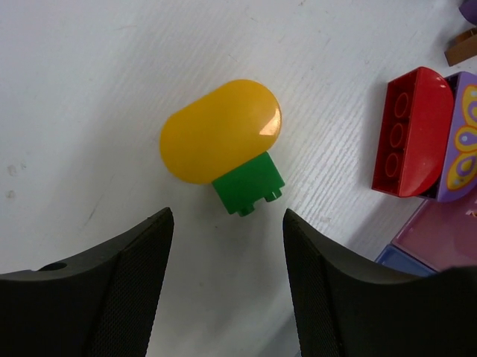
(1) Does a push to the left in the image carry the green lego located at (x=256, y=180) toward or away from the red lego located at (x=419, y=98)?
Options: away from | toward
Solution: away from
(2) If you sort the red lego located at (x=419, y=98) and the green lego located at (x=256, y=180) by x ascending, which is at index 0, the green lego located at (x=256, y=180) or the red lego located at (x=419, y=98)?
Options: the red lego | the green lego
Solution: the green lego
